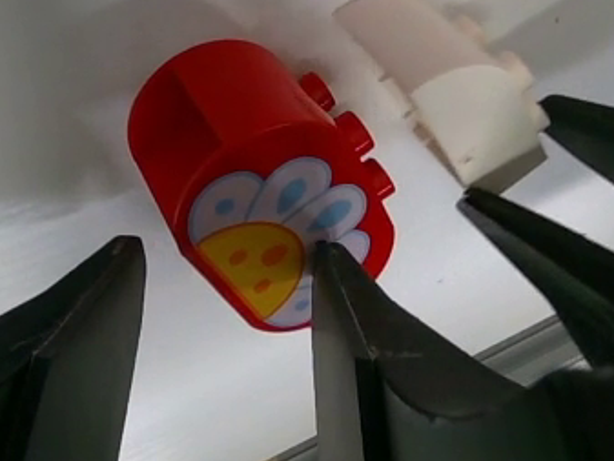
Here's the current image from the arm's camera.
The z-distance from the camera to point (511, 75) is six inches.
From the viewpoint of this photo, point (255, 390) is nine inches away.
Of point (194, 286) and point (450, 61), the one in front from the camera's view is point (450, 61).
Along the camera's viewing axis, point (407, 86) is five inches out.
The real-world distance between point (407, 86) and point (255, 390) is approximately five inches.
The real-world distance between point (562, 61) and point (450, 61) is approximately three inches.
